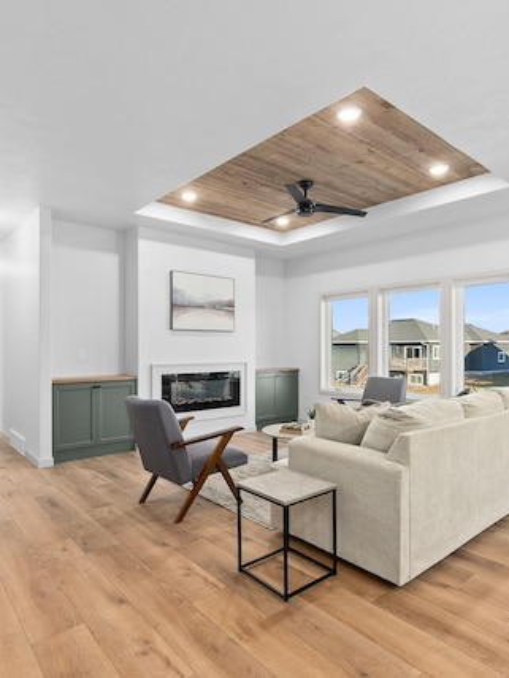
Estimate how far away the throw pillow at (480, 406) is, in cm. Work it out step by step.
Endpoints: (461, 406), (502, 398)
Actual size ≈ 28.3 cm
Apparent size = √((502 - 461)² + (406 - 398)²) = 42 px
Focal length ≈ 440 px
Distance from the camera = focal length · actual size / apparent size = 440 · 28.3 / 42 = 296.5 cm
